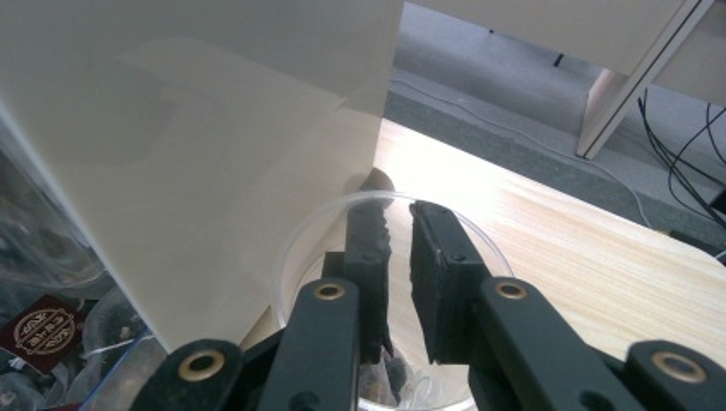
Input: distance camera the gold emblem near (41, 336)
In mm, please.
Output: About 118 millimetres.
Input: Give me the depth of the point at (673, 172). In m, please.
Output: I'd say 1.372 metres.
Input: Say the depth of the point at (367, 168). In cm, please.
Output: The point at (367, 168) sits about 24.9 centimetres away.
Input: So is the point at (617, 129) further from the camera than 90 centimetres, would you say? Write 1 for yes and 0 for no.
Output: 1
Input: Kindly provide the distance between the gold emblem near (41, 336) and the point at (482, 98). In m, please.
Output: My estimate is 1.657 metres.
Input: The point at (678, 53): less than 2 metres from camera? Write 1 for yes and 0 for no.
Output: 1
